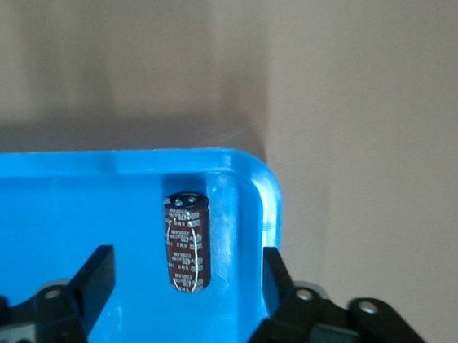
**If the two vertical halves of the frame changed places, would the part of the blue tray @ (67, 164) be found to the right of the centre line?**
yes

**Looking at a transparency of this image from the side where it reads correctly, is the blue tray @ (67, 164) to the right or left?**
left

